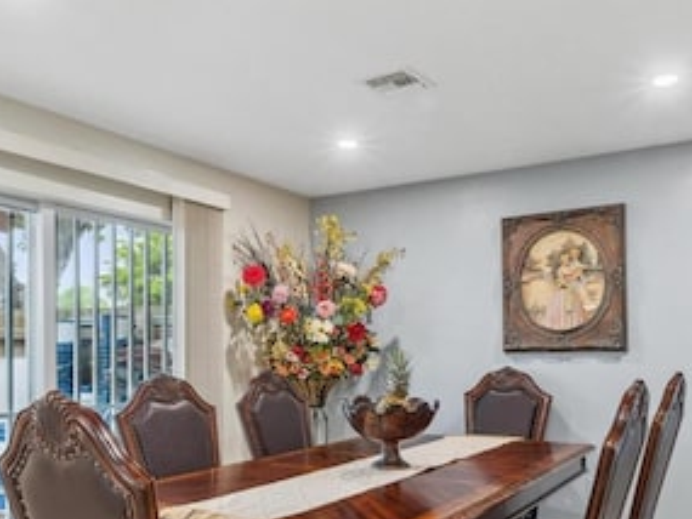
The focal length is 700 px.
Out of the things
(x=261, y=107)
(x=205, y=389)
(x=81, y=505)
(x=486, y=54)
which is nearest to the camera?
(x=81, y=505)

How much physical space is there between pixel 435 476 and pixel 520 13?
1.62 metres

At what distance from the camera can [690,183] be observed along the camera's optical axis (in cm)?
381

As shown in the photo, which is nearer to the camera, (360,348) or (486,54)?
(486,54)

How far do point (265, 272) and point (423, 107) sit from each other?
1.49 m

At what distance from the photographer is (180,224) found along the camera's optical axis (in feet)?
13.4

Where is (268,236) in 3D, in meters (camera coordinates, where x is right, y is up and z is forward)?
(-0.51, 0.13, 4.73)

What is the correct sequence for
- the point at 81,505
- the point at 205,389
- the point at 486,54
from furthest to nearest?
the point at 205,389 > the point at 486,54 > the point at 81,505

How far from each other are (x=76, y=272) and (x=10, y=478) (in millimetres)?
2198

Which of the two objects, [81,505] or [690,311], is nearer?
[81,505]

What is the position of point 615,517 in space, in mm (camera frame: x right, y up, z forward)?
(782, -752, 1945)

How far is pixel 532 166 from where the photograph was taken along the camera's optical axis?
432 centimetres

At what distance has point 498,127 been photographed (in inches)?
143

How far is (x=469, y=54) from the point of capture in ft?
9.14

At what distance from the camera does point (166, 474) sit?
9.47ft

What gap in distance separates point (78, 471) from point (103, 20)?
1706 mm

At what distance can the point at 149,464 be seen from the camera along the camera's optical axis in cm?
282

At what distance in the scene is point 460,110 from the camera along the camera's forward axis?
3383mm

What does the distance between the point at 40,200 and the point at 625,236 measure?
3065mm

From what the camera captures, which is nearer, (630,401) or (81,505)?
(81,505)

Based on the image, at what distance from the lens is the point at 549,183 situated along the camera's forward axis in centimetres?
427

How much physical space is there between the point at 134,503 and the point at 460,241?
3.50 meters

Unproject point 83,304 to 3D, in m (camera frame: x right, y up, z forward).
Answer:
(-1.32, -0.24, 3.59)
